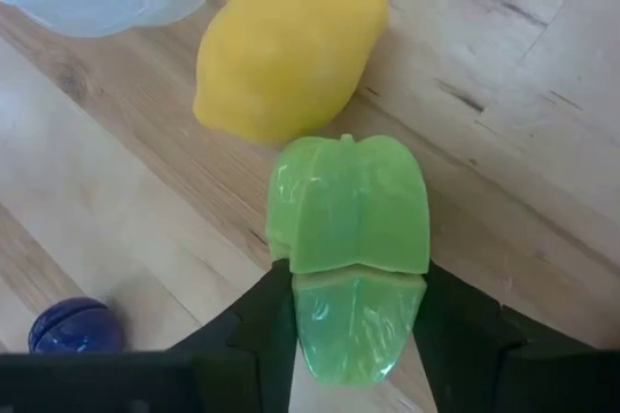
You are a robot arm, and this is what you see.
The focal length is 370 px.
[INFO] estimated width of the green toy vegetable: 3.3cm
[INFO] distance from camera to the green toy vegetable: 8.7cm
[INFO] camera depth of the small yellow toy lemon: 9.4cm
